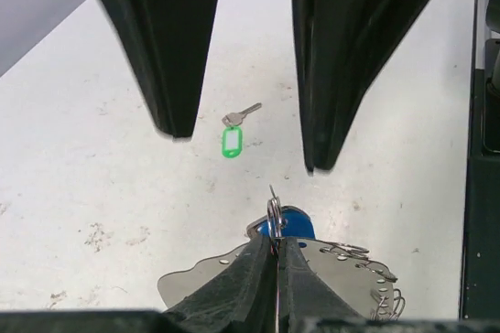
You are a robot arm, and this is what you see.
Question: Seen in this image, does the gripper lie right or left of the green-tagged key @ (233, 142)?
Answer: right

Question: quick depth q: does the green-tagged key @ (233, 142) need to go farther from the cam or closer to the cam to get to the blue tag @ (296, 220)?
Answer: closer

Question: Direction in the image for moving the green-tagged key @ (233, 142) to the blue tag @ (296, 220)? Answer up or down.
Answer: down

